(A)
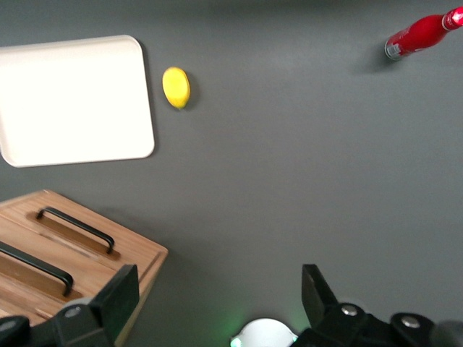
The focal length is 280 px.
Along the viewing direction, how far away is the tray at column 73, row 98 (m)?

0.647 m.

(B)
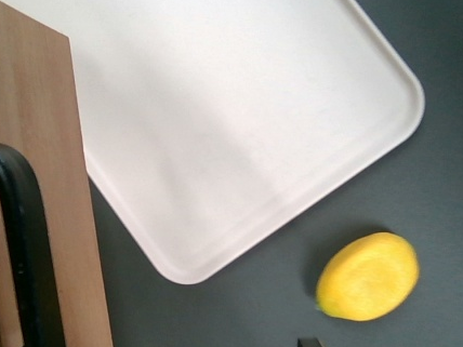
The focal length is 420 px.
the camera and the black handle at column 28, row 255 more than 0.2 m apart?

No.

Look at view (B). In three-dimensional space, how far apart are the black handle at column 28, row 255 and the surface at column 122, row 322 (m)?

0.319 m.

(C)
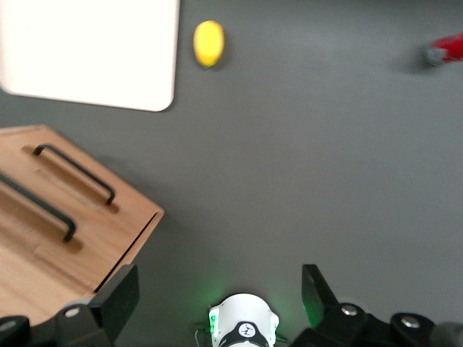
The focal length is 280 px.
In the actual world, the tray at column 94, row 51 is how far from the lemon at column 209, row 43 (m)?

0.253 m.

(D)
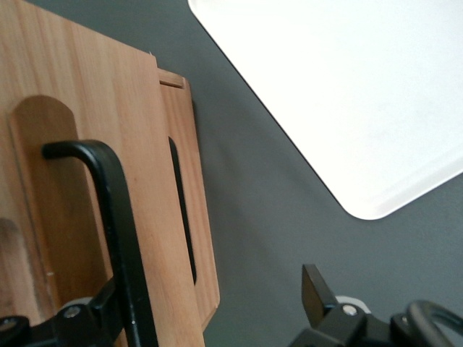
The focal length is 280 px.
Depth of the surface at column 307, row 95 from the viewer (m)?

0.342 m.

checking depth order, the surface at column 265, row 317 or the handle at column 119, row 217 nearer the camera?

The handle at column 119, row 217.

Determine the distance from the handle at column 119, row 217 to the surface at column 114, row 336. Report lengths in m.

0.049 m.

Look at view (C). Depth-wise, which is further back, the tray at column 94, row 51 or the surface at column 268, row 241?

The surface at column 268, row 241.

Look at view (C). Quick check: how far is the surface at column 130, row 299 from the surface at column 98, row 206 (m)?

0.442 m.

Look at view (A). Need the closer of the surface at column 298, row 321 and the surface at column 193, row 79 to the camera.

The surface at column 193, row 79.

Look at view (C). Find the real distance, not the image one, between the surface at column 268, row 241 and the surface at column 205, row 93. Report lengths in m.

0.392 m.

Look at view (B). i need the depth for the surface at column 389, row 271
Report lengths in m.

0.323 m.

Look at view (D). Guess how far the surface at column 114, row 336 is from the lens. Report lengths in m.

0.115 m.

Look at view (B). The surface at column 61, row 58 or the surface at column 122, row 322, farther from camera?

The surface at column 122, row 322.

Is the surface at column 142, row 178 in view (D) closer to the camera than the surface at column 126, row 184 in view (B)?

Yes.

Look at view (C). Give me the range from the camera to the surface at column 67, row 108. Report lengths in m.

0.626 m.

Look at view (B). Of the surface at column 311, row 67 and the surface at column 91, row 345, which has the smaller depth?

The surface at column 91, row 345.

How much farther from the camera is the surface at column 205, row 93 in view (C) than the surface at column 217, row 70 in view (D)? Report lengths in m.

0.236 m.

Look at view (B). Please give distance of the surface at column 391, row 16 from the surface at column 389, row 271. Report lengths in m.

0.200 m.

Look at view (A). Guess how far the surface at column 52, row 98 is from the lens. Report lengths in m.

0.649 m.

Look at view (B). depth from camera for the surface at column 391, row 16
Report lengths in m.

0.348 m.

